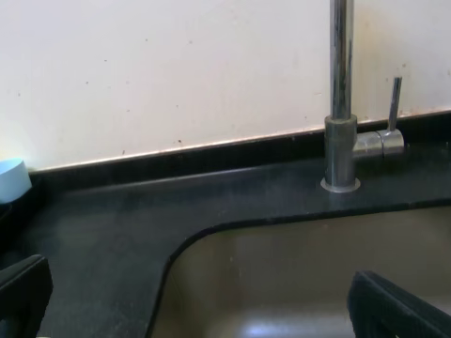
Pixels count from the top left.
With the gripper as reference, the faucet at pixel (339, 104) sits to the right.
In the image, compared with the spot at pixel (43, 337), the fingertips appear higher.
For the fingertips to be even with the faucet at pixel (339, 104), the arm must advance 29.5 cm.
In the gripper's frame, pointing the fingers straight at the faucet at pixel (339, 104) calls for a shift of 16.2 cm to the right and 2.7 cm down.
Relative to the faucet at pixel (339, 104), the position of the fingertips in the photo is lower.
